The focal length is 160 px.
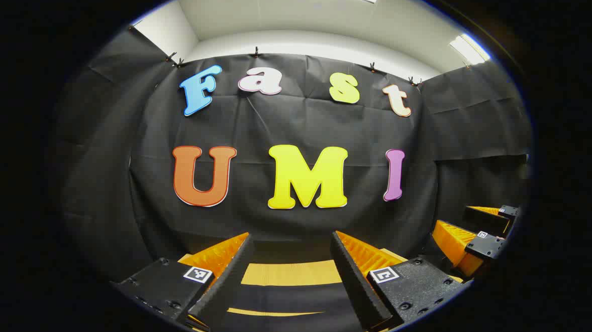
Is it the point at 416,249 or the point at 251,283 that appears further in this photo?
the point at 416,249

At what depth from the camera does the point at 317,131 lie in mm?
619

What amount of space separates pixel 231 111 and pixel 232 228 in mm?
535

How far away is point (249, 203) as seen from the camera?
575mm

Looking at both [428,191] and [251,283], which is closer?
[251,283]

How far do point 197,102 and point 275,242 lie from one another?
2.517 feet

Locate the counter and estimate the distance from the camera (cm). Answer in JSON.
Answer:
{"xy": [292, 273], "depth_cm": 53.8}

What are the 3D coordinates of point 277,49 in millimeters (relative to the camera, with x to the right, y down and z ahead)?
(-105, -734, 661)

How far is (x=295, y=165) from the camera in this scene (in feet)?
1.965

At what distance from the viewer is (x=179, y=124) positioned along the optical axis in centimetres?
56.3

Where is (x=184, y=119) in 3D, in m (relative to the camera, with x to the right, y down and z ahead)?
(-0.498, -0.242, 0.567)

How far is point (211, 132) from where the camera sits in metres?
0.572

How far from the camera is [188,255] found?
53.8 centimetres

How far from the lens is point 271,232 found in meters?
0.580

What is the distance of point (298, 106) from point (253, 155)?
287 mm

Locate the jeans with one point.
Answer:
(287, 297)

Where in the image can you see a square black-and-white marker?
[197,274]

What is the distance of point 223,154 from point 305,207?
0.394 metres

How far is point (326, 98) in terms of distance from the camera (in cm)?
63.1
